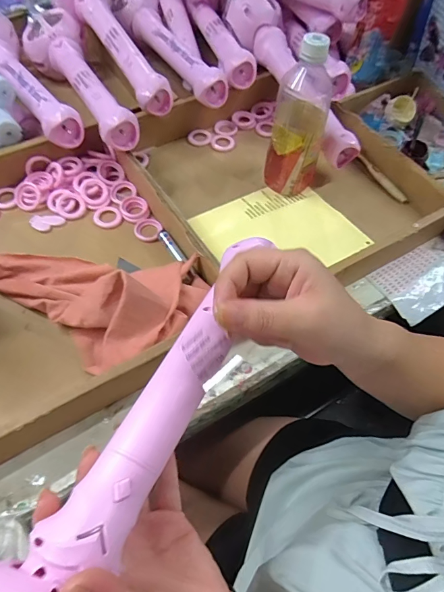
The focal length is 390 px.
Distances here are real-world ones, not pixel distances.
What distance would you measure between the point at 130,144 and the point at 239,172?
0.16 meters

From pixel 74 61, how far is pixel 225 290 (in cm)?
56.9

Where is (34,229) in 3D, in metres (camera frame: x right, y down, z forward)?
(-0.248, -0.084, 0.535)

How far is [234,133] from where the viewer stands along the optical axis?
0.67 metres

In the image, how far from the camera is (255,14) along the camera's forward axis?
65.7cm

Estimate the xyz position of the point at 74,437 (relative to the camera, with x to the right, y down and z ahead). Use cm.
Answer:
(-15.2, 14.7, 39.0)

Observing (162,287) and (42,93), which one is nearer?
(162,287)

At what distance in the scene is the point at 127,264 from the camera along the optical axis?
1.676 ft

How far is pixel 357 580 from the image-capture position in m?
0.23

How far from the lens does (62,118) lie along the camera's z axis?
0.53 m

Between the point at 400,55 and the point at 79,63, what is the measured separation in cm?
53.1

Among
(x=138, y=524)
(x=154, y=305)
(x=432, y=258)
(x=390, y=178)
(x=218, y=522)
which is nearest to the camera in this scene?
(x=138, y=524)

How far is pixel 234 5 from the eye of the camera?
2.206 ft

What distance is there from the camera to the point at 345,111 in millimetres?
643

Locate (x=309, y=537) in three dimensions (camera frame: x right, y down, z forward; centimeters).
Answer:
(6.7, 18.5, 27.7)

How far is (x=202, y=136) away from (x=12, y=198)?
299 mm

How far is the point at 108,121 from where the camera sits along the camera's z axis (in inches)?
20.47

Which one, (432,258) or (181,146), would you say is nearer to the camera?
(432,258)

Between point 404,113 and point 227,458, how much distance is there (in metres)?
0.65

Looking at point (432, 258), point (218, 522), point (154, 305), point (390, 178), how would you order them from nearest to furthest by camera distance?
point (154, 305) < point (218, 522) < point (432, 258) < point (390, 178)

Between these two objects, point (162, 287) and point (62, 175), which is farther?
point (62, 175)

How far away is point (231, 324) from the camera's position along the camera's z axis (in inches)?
8.93

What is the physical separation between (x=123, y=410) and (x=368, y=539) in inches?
10.30
